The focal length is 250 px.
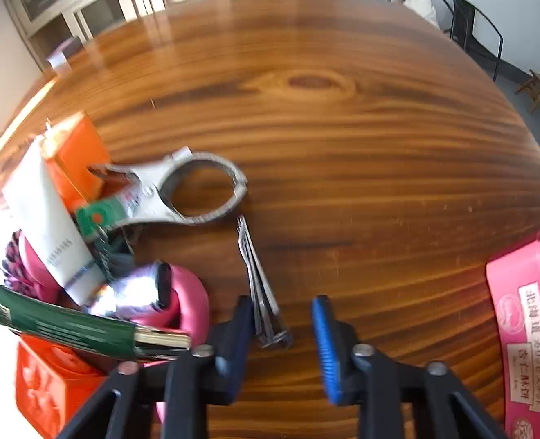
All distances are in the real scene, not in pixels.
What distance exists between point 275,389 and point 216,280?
6.8 cm

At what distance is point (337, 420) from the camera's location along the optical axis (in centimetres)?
9.8

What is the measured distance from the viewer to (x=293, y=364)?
114 millimetres

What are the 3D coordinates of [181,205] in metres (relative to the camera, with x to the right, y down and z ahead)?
(-0.057, -0.009, 0.156)

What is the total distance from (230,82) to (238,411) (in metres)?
0.254

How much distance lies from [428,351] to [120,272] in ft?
0.588

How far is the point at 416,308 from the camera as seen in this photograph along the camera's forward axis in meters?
0.121

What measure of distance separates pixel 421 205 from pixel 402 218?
2.1cm

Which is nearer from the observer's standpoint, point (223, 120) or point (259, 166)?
point (259, 166)

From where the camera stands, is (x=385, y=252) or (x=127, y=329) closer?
(x=127, y=329)

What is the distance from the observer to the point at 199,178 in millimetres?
164

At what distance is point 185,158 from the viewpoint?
0.137 metres

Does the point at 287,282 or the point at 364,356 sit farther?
the point at 287,282

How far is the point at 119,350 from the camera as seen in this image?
79mm

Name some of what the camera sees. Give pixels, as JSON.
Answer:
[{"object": "pink tin", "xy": [532, 347]}]

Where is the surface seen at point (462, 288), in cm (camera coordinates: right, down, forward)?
(12.5, 4.2, 12.3)

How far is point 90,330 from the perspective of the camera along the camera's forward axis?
75mm

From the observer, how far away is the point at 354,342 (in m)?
0.078
